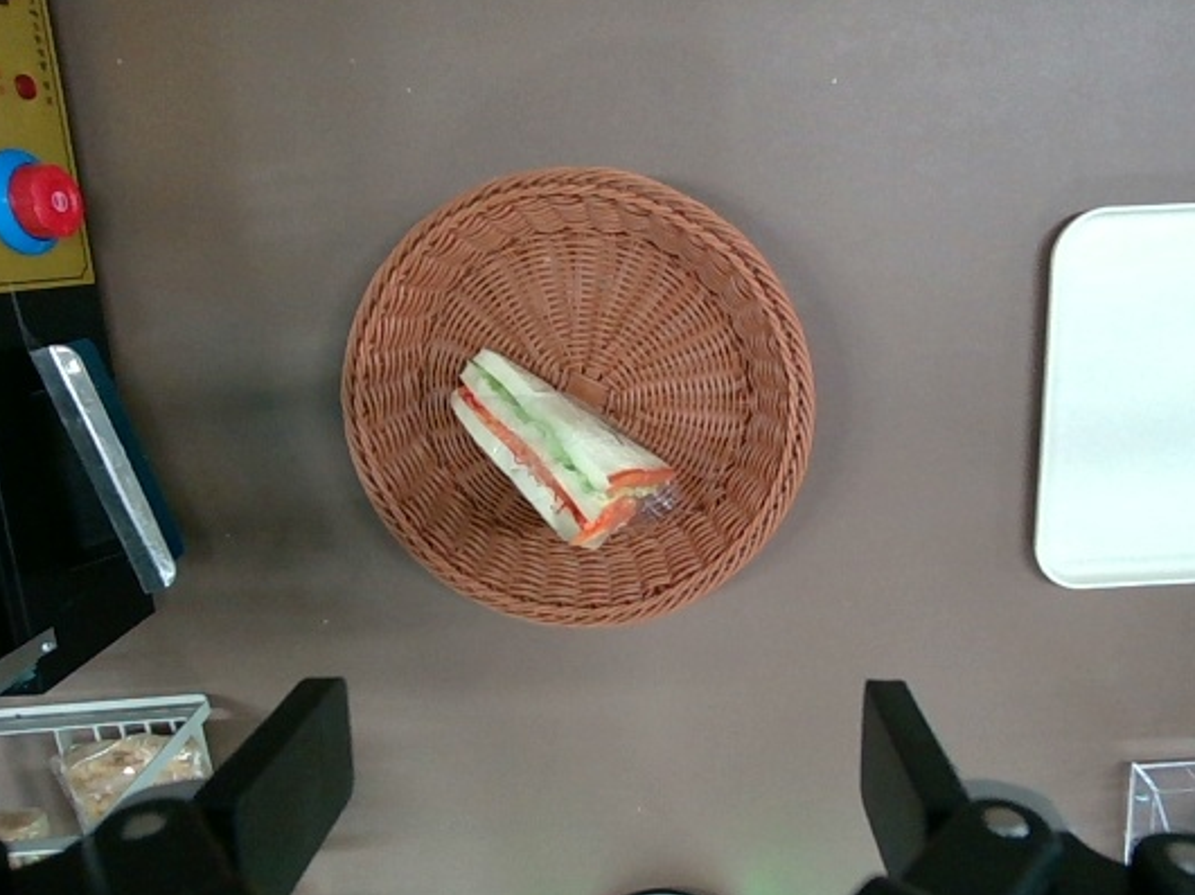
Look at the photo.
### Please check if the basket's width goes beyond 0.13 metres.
Yes.

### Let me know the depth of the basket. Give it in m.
0.552

